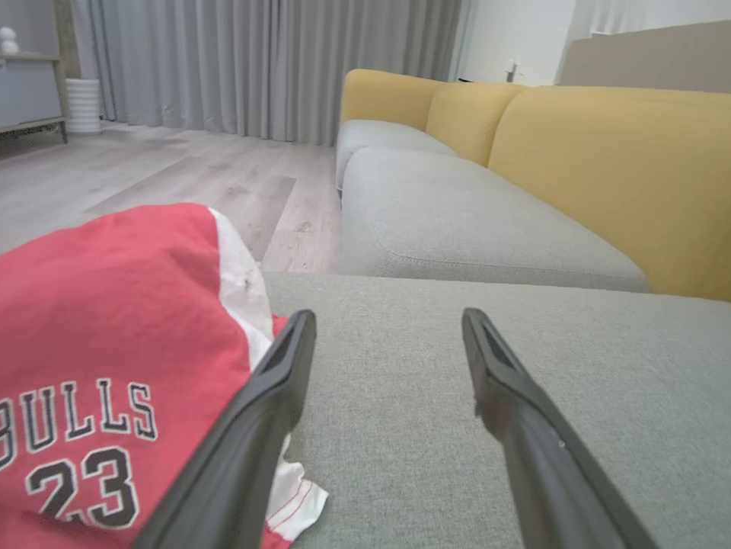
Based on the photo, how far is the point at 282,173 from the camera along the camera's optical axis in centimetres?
233.1

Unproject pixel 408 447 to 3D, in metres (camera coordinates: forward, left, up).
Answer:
(0.218, -0.026, -0.104)

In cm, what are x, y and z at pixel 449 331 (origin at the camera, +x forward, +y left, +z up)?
(33.7, -7.8, -5.2)

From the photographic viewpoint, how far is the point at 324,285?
0.398 metres

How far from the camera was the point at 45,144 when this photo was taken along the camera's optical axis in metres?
2.312

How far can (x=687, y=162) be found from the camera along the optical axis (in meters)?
0.672

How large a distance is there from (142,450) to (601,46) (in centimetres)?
184.4

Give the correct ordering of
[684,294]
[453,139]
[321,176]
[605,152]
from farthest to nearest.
[321,176]
[453,139]
[605,152]
[684,294]

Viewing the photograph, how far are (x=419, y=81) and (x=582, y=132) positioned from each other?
6.038ft

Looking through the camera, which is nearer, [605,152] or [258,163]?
[605,152]

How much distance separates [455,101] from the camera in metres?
2.040

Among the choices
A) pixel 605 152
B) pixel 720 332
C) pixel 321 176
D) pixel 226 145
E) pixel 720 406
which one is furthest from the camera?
pixel 226 145

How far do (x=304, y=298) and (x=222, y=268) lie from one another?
12.3 cm

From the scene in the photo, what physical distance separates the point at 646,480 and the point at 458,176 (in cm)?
95.3

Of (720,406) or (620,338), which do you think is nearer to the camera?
(720,406)

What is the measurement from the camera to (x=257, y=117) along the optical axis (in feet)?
10.997

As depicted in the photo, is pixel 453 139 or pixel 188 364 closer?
pixel 188 364

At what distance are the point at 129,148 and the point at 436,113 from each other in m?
1.960

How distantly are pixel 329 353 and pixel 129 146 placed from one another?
279.7 centimetres

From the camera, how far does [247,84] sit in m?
3.235

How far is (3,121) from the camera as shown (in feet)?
6.178

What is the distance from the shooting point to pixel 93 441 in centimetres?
14.7

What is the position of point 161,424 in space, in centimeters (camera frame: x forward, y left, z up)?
(16.5, 9.0, -6.6)
